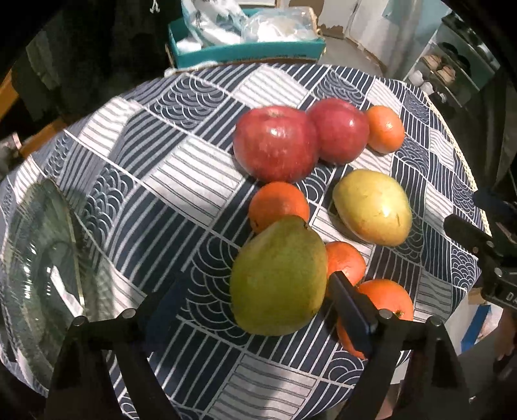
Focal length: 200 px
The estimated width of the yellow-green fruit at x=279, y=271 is 5.2 cm.
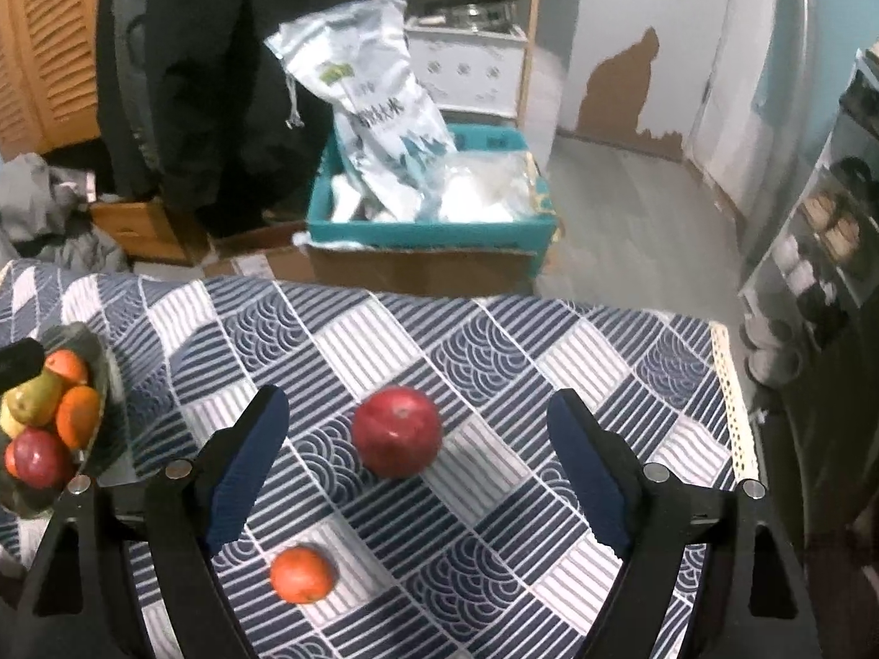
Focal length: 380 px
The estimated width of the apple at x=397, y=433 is 6.5 cm.
